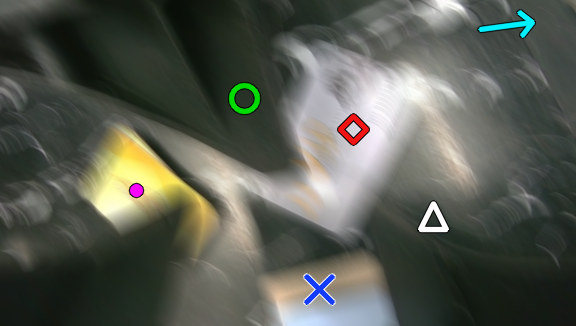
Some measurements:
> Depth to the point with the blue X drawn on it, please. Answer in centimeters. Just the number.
15.5
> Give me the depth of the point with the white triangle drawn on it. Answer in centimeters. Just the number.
14.6
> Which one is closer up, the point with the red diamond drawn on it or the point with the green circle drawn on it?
point with the green circle drawn on it
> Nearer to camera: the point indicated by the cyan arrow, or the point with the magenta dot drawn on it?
point indicated by the cyan arrow
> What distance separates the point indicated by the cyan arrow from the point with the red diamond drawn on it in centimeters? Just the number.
9.6
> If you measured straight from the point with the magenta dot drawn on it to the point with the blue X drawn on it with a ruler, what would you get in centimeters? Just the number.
12.9
